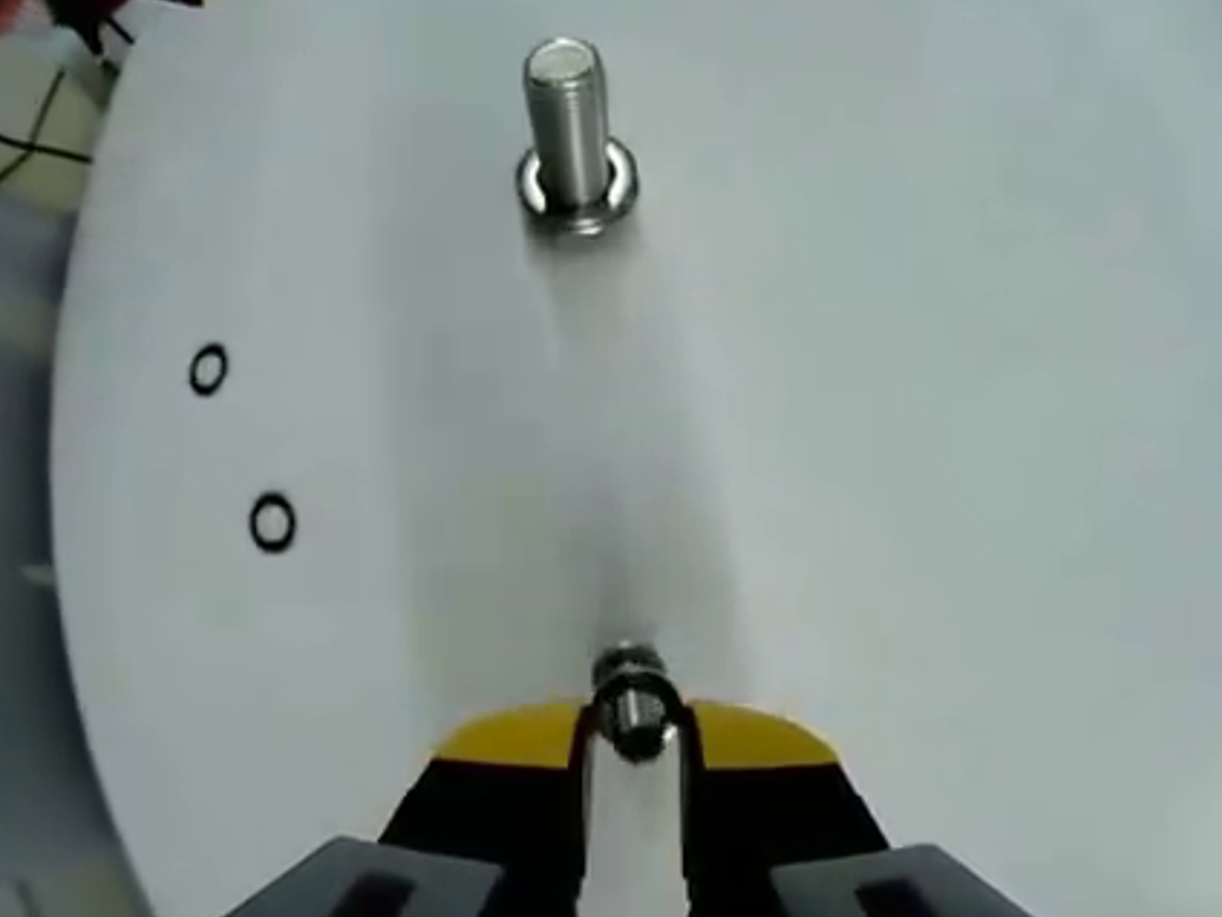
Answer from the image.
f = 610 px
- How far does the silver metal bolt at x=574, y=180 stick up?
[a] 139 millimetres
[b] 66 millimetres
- [b]
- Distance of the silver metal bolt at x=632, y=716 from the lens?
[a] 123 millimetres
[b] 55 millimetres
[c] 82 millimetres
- [a]
